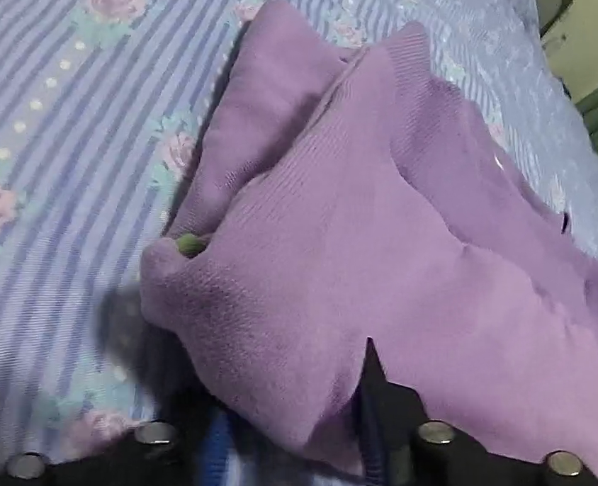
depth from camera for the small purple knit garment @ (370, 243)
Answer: about 14.0 cm
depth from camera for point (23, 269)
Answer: about 8.9 cm
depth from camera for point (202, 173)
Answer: about 11.9 cm
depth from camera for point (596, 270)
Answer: about 26.6 cm
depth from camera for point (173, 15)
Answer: about 14.4 cm
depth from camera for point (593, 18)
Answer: about 159.4 cm
